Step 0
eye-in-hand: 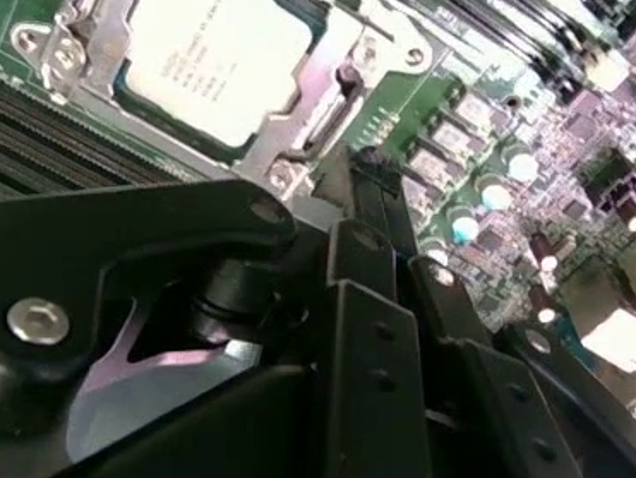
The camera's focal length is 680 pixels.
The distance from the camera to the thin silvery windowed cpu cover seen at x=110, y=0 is 0.178 m.
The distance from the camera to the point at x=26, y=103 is 0.197 m.
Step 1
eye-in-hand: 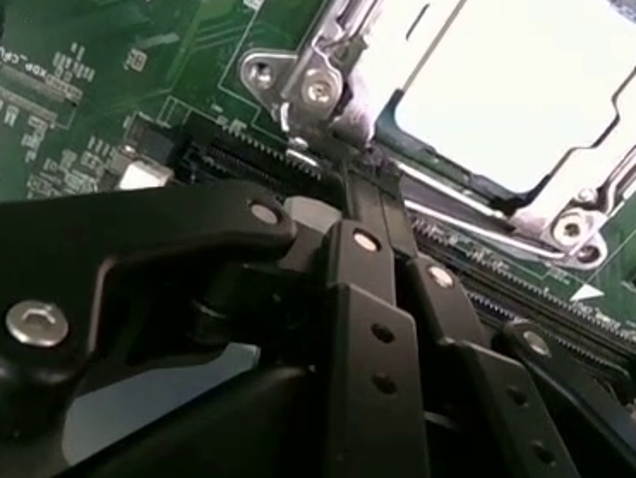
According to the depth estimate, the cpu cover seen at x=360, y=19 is 0.139 m from the camera.
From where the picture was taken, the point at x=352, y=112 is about 0.149 m away.
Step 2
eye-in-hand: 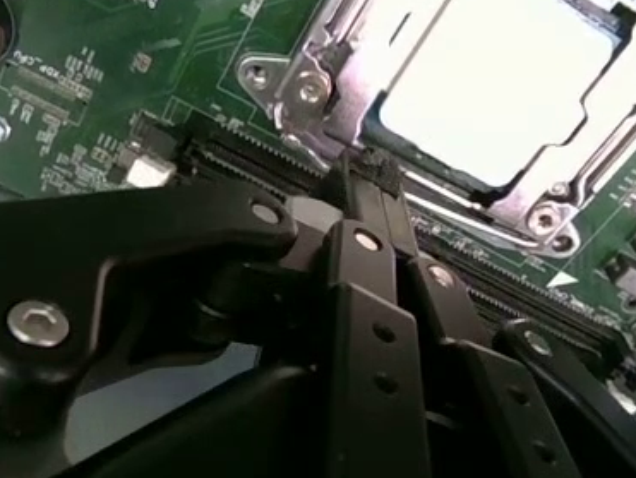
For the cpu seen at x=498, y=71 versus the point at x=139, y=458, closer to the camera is the point at x=139, y=458.
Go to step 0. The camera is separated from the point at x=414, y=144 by 0.205 m.
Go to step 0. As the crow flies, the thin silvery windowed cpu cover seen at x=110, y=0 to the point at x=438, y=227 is 0.119 m.
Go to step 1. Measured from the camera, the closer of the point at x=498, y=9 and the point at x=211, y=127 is the point at x=498, y=9.
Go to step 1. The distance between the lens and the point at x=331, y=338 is 0.089 m.
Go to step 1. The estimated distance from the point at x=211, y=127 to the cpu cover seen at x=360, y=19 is 0.042 m.
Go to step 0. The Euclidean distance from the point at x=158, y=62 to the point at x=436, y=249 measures 0.102 m.
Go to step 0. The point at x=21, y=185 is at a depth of 0.216 m.
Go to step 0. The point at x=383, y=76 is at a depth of 0.193 m.
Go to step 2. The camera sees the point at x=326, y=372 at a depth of 0.084 m.
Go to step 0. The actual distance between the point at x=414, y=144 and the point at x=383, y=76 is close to 0.024 m.
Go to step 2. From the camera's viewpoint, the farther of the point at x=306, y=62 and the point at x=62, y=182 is the point at x=62, y=182.
